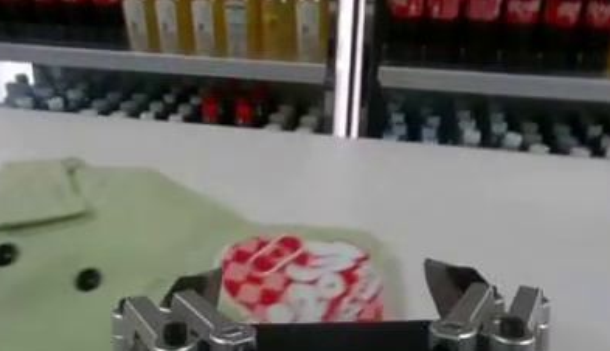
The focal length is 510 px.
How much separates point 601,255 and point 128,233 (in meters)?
0.341

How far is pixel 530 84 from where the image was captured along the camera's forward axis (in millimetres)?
959

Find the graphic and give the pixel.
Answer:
[301, 278]

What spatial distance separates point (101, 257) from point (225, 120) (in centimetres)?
83.9

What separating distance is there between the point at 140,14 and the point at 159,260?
846 millimetres

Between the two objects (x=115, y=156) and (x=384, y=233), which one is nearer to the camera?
(x=384, y=233)

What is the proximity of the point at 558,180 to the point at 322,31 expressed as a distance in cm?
65.3

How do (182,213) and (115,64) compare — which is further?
(115,64)

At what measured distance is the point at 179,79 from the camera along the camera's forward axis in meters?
1.353

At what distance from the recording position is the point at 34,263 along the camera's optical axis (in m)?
0.342

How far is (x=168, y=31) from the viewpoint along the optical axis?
1.062m

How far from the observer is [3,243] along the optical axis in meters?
0.357

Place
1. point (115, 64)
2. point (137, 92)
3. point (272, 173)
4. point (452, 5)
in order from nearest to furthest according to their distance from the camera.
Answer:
point (272, 173) < point (452, 5) < point (115, 64) < point (137, 92)

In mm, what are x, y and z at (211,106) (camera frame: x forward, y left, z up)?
(1134, 206, 153)

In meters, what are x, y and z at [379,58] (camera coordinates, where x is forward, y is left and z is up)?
(0.966, -0.141, 0.222)

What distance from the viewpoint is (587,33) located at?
0.930 metres

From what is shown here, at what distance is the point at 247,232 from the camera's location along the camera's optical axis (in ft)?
1.236

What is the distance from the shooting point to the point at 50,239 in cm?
36.2
